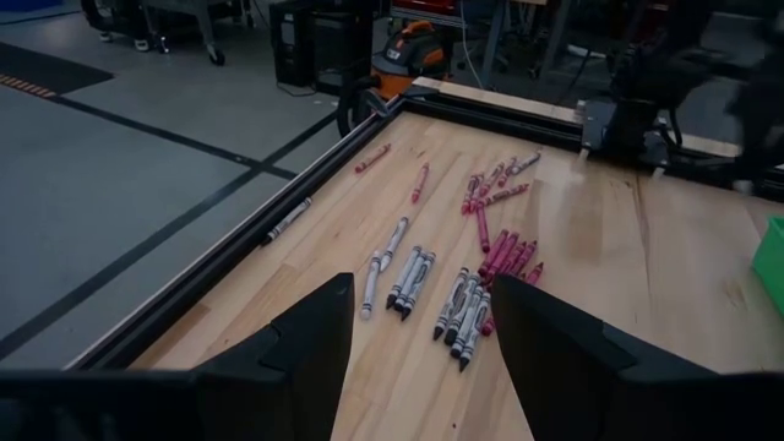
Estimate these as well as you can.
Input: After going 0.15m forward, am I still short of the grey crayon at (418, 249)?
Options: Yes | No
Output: Yes
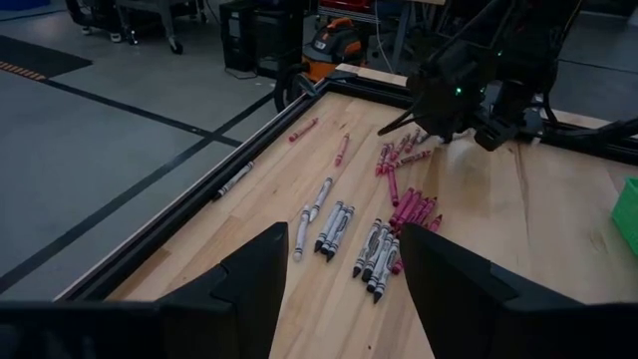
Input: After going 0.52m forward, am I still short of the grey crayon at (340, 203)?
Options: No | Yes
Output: No
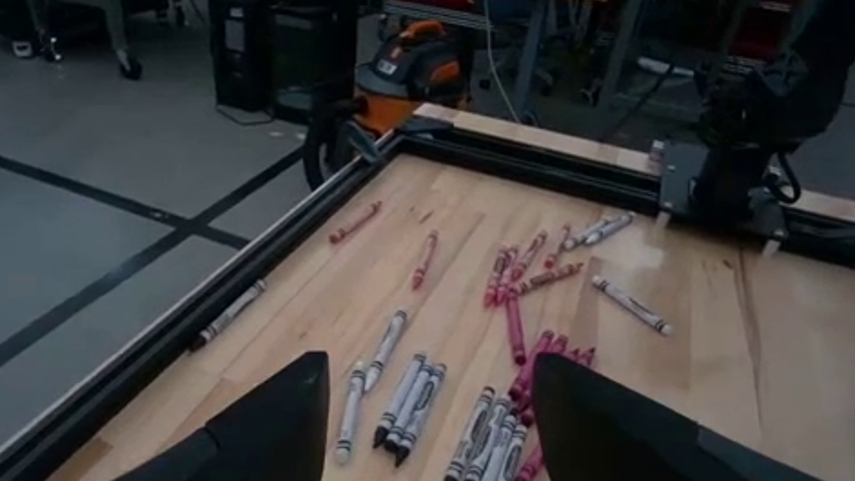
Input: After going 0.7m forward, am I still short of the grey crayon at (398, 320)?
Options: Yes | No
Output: No
